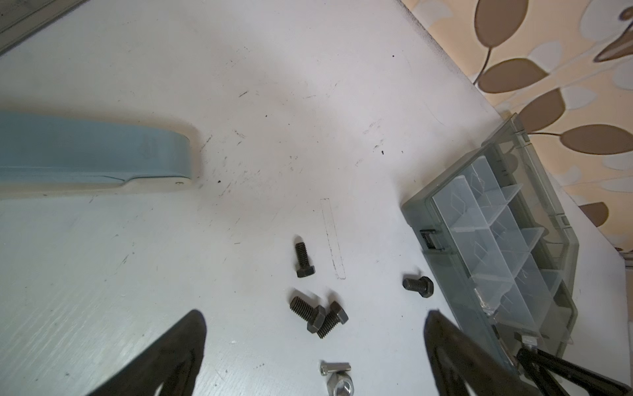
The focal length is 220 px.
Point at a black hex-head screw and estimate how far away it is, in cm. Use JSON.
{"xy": [337, 316], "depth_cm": 22.4}
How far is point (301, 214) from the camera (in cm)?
24.8
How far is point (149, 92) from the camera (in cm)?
20.8
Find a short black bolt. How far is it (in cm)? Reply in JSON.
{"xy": [420, 285], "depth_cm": 27.9}
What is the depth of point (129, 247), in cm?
18.2
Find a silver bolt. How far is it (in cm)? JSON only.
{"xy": [328, 367], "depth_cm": 22.8}
